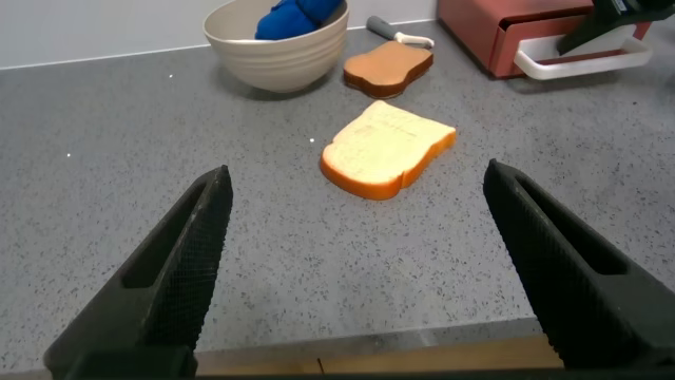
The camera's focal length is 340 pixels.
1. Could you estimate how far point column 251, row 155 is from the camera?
approximately 40.4 cm
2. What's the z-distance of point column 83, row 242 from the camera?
approximately 33.4 cm
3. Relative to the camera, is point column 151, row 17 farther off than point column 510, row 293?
yes
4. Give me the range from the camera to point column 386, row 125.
approximately 39.1 cm
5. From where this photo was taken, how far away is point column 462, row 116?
approximately 42.4 cm
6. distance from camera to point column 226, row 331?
approximately 26.1 cm
